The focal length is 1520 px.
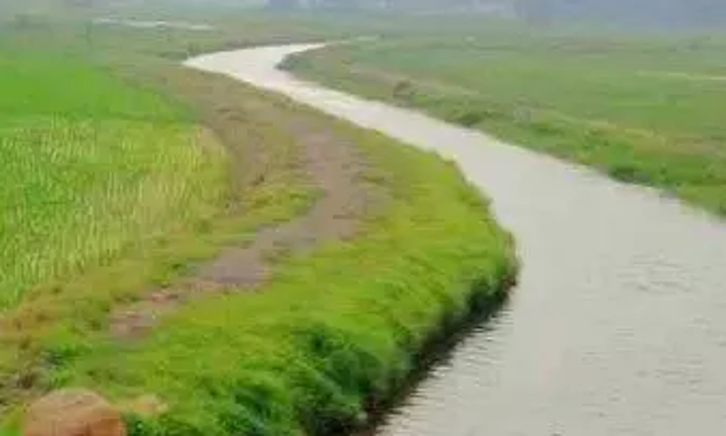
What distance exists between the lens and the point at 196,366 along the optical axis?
45.3ft

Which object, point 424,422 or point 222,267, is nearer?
point 424,422

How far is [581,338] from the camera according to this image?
62.0 feet

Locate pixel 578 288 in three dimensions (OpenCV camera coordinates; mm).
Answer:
(3036, 1011, 22188)

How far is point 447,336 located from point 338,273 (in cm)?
155

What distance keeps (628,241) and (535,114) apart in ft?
75.6

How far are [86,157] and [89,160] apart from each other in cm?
35

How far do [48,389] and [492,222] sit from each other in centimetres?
1408

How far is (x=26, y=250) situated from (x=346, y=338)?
5.40 metres

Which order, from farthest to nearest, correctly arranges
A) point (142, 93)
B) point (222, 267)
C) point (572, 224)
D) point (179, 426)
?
point (142, 93) > point (572, 224) > point (222, 267) > point (179, 426)

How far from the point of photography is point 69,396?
457 inches

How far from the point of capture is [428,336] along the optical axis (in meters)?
18.0

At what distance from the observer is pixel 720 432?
592 inches

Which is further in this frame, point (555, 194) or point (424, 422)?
point (555, 194)

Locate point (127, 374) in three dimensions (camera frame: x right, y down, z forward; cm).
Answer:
(-209, 140, 1342)

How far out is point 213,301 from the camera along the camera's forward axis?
1670cm

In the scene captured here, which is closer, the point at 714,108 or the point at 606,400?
the point at 606,400

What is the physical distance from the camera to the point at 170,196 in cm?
2566

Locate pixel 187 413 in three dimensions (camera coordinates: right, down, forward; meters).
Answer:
(-1.46, 1.63, 12.59)

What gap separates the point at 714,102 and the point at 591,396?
39159 mm

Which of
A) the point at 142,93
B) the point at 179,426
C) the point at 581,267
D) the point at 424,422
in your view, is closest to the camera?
the point at 179,426

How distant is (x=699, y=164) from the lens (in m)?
36.0

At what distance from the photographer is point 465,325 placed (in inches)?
762
